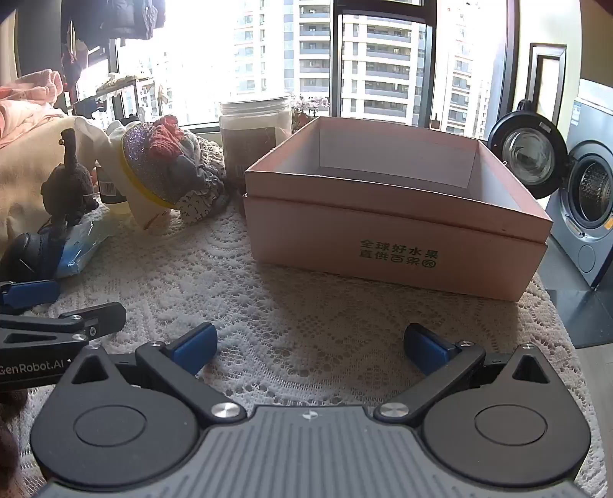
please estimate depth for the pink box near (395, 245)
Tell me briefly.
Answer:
Looking through the camera, the pink box near (395, 245) is about 16 cm away.
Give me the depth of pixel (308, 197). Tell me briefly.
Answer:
The camera sees pixel (308, 197) at a depth of 16 cm.
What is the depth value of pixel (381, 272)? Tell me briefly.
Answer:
Pixel (381, 272) appears at a camera distance of 18 cm.
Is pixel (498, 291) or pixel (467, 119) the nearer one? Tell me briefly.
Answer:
Weighing pixel (498, 291) against pixel (467, 119) for camera distance, the nearer is pixel (498, 291).
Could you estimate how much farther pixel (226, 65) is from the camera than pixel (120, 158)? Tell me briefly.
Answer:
The extra depth of pixel (226, 65) over pixel (120, 158) is 161 cm.
